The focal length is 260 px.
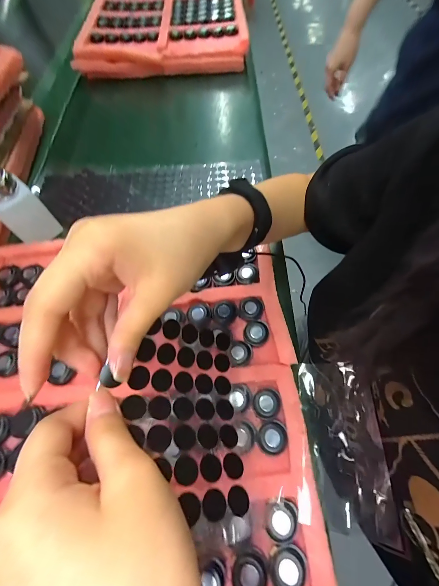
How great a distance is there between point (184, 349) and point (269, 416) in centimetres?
13.5

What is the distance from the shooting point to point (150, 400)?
0.157 m

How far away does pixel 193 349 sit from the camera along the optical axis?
7.30 inches

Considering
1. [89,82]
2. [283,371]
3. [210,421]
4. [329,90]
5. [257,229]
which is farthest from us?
[329,90]

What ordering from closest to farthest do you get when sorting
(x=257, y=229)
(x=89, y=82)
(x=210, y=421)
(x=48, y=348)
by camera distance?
(x=48, y=348), (x=210, y=421), (x=257, y=229), (x=89, y=82)

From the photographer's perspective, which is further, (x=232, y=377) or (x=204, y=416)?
(x=232, y=377)

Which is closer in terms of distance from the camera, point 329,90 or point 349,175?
point 349,175

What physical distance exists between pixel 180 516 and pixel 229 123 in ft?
2.405

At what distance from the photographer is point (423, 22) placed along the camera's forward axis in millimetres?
480

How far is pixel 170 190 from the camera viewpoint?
17.27 inches

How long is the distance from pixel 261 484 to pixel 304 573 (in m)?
0.065

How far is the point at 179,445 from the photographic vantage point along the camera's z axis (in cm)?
14.9

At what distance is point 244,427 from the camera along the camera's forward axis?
257 mm

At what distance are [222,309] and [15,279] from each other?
0.902 feet

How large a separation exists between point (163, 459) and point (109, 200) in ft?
1.359

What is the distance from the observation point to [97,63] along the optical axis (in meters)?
0.586

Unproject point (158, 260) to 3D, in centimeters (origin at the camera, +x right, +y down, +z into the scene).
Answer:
(-3.0, -1.6, 13.6)

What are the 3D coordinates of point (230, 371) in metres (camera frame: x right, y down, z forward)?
(0.013, 0.084, 0.283)

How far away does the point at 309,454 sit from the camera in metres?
0.242

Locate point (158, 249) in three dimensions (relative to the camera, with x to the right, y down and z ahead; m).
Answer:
(-0.030, -0.022, 0.134)

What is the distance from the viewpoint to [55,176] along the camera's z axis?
47.0 centimetres

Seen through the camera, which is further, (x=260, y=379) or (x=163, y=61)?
(x=163, y=61)

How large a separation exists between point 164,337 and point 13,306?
28.1 cm
